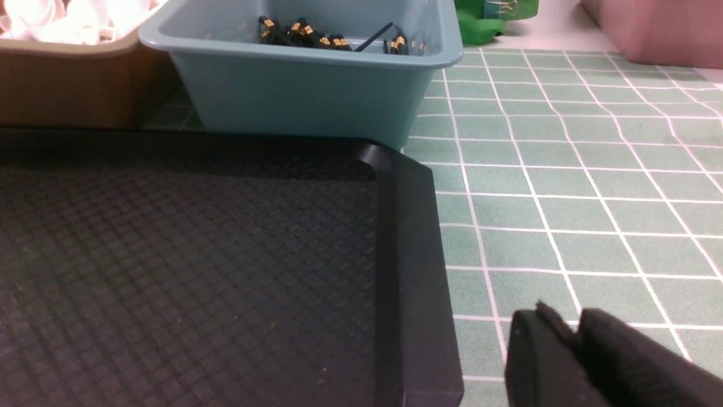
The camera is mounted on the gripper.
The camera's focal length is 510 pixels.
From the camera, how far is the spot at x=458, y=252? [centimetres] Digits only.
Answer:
36.0
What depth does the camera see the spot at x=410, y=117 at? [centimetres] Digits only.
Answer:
42.0
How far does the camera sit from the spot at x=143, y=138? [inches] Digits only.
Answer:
16.6
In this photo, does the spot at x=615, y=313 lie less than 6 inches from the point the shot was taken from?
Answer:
no
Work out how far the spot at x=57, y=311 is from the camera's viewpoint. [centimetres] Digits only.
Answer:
29.7
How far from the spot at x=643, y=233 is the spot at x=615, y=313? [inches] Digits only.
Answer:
3.5
